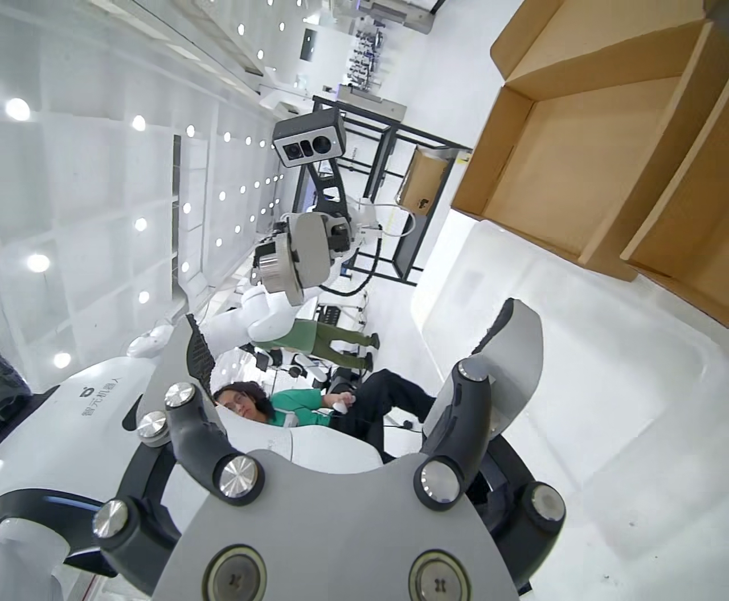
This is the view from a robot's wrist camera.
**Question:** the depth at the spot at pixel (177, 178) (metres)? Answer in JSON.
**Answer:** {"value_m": 4.130}

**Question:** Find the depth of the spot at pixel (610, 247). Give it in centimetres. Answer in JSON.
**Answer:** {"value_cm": 22.0}

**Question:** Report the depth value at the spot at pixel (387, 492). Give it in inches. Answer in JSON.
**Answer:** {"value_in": 2.2}

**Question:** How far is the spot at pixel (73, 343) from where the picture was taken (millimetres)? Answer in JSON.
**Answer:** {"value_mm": 3250}

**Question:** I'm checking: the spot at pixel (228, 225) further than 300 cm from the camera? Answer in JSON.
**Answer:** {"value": true}

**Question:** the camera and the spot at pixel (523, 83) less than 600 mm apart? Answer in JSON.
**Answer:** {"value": true}

